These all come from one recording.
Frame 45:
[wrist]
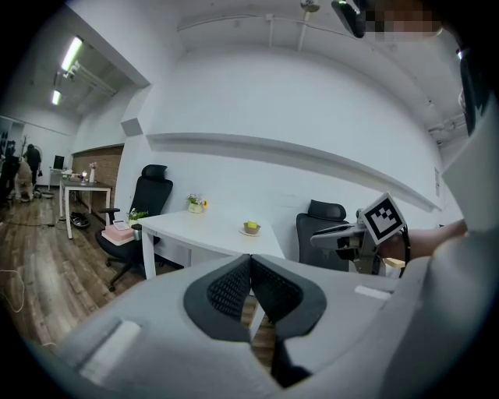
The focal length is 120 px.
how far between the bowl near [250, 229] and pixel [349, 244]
0.584 metres.

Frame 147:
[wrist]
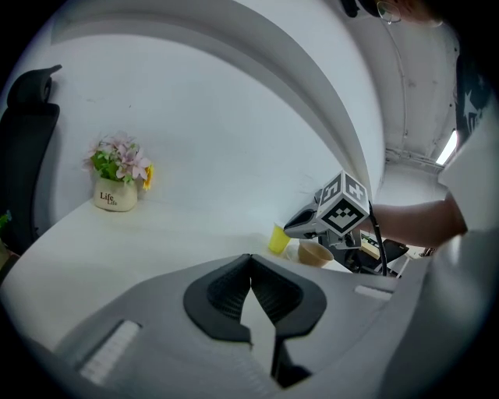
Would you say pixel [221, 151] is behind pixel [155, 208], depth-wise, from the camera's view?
Yes.

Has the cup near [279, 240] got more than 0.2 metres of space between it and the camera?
Yes.

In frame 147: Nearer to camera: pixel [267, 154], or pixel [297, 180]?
Pixel [267, 154].

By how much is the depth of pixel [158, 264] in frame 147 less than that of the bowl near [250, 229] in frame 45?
0.561 metres.

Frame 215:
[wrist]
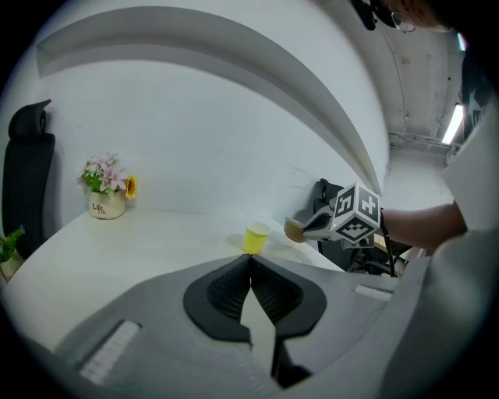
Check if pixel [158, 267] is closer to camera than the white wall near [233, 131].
Yes.

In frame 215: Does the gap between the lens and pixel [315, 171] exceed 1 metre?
No.

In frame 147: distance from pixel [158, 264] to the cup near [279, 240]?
0.284 metres.

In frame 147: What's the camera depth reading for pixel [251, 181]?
0.503 metres.

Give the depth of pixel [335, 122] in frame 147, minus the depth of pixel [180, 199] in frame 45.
-0.531 metres.

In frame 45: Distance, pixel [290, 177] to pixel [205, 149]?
0.868 metres.

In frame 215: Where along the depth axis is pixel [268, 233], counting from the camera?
0.297 metres.

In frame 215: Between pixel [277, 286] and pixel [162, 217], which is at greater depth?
Pixel [162, 217].

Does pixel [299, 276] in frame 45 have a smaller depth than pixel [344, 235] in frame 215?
Yes.

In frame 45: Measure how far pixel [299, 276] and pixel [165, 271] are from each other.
1.569 metres.

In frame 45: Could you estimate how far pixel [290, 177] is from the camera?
1.032 metres.

